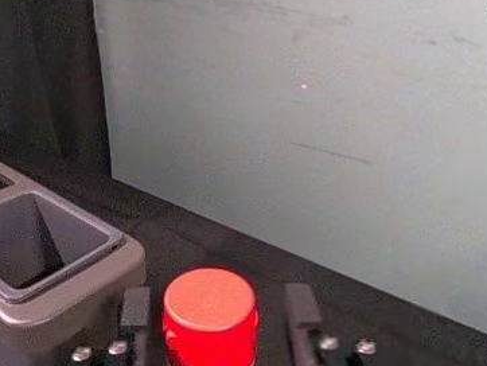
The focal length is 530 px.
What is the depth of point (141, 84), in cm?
94.9
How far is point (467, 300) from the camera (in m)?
0.69
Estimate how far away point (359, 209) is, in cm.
74.6
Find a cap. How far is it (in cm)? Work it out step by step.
Pixel: (207, 306)
Edge pixels: (163, 326), (256, 326)
Size in the image = 256 - 163 = 93 px
Actual size ≈ 3.0 cm
Depth = focal length · actual size / size in the image = 530 · 3.0 / 93 = 17.1 cm
